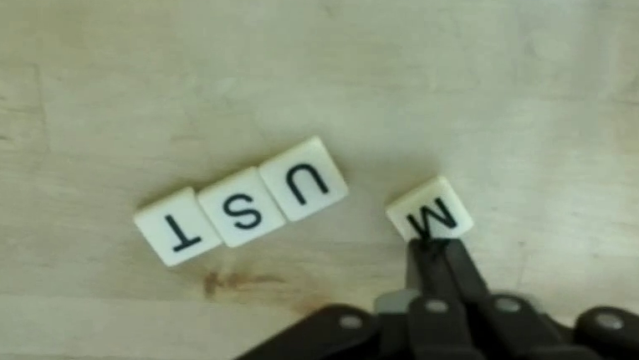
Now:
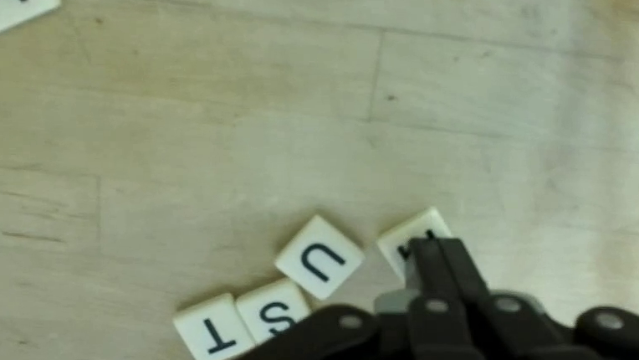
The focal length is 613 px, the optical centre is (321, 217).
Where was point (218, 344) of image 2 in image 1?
[183, 242]
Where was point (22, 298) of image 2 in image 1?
out of view
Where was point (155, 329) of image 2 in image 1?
[117, 229]
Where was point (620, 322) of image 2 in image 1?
on the gripper
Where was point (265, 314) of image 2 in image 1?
[229, 207]
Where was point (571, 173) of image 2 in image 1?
[551, 36]
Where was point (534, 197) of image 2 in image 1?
[512, 66]
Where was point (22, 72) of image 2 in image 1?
out of view
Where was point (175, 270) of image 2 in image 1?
[130, 165]
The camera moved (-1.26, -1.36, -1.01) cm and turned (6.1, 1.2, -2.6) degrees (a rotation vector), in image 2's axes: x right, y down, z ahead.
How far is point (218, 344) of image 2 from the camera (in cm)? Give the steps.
Same point in image 1: (183, 242)
Lens distortion: small
With the camera's turn undone = (183, 242) rotated by (-6.1, -1.2, 2.6) degrees = (166, 301)
Disparity in x = 166 − 218 = -52 px
Pixels from centre = 166 − 321 = -155 px
Depth = (focal length × move right − pixels from centre × move ahead) / disparity = (613 × (-1.26) − (-155) × (-1.01)) / (-52) = (-772.38 − 156.55) / (-52) = -928.93 / (-52) = 17.9 cm
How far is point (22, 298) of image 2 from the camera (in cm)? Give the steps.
Same point in image 1: out of view, so can't triangulate
Depth by eye ≈ 17.6 cm
